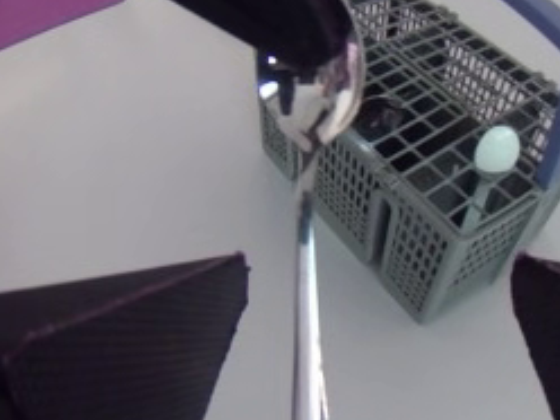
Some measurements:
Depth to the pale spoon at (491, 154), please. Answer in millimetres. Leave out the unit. 255
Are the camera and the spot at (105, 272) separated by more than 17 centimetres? Yes.
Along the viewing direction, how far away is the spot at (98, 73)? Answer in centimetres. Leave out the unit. 52.7
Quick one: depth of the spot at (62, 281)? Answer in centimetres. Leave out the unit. 38.0
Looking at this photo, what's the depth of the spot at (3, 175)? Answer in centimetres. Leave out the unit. 44.6
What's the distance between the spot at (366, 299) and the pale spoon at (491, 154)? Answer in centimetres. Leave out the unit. 14.9
